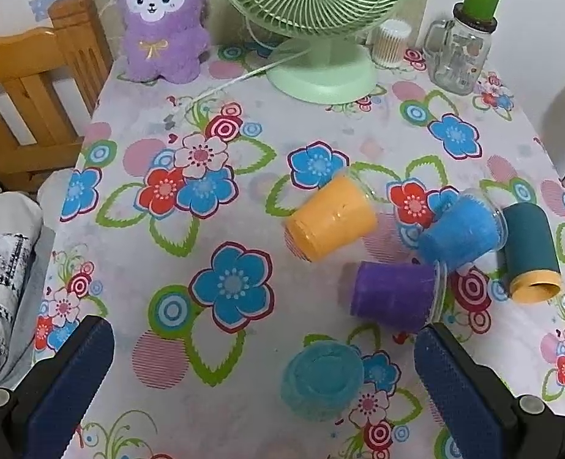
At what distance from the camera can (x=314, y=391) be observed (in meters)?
0.258

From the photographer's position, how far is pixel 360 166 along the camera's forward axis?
0.469 metres

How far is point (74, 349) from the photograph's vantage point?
3.39 inches

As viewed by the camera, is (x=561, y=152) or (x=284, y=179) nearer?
(x=284, y=179)

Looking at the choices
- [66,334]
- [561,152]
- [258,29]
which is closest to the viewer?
[66,334]

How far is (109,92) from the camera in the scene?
21.15 inches

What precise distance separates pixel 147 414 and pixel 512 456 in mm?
334

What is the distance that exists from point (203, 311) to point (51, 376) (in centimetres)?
29.8

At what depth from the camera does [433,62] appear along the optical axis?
0.554 m

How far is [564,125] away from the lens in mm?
824

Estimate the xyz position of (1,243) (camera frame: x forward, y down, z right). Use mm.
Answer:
(508, 30, -474)

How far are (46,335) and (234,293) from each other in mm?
216

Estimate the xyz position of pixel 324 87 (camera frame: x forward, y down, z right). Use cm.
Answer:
(51.8, -20.6, 6.2)

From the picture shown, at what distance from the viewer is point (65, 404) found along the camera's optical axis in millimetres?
74

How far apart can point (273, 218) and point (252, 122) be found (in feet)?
0.520

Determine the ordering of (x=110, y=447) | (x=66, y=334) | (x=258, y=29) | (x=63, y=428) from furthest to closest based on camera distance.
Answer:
(x=258, y=29), (x=66, y=334), (x=110, y=447), (x=63, y=428)

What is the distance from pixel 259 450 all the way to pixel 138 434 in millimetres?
115

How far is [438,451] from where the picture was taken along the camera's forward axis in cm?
29.7

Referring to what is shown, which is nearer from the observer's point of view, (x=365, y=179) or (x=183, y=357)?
(x=183, y=357)

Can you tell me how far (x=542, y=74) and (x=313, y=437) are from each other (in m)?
0.887

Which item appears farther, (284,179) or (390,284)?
(284,179)

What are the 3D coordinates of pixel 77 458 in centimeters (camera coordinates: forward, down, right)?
(27.8, 22.8, -19.6)

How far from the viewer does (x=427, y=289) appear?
0.310 metres
